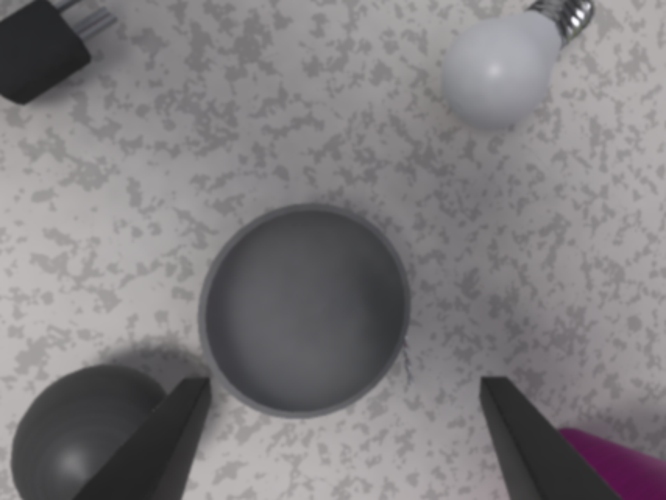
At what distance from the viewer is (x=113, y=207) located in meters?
0.227

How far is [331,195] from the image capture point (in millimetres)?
252

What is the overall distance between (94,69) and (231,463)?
182mm

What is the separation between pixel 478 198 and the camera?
274 millimetres

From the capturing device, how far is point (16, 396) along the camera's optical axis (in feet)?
0.741

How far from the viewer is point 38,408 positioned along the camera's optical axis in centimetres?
19.2

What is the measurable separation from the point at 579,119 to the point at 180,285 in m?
0.223

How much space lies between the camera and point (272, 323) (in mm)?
247

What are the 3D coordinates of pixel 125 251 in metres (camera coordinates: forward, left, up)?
(0.230, 0.087, 0.000)

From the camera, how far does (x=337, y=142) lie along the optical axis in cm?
25.0

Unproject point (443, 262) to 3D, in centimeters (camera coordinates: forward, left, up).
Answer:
(27.3, -5.7, -0.6)

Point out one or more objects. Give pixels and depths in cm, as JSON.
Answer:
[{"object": "ball", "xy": [77, 432], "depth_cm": 18.4}, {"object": "bowl", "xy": [304, 310], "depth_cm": 25.1}, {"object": "charger", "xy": [36, 47], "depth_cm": 18.8}, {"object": "bulb", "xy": [512, 58], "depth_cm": 21.7}]

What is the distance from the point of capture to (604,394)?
12.24 inches
